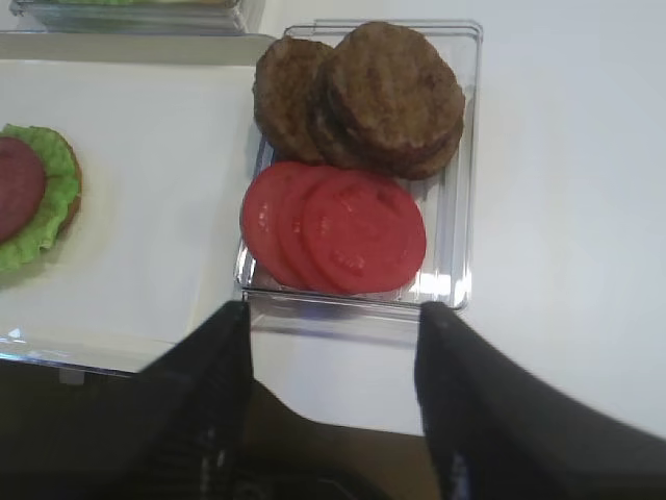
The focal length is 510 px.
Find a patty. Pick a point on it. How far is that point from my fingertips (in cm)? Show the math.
Where the fingertips would meet: pixel (333, 338), depth: about 12.2 cm
Patty: pixel (287, 67), depth: about 32.7 cm
Ahead = object depth - fingertip depth = 32.7 - 12.2 = 20.5 cm
Right of the fingertips: about -3.0 cm
Down from the fingertips: about -13.2 cm
Distance = sqrt(ahead^2 + right^2 + down^2) = sqrt(20.5^2 + (-3.0)^2 + (-13.2)^2) = 24.6 cm
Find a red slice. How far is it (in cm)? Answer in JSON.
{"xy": [364, 231], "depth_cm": 31.3}
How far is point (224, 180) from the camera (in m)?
0.371
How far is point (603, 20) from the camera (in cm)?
38.3
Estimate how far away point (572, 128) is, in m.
0.354
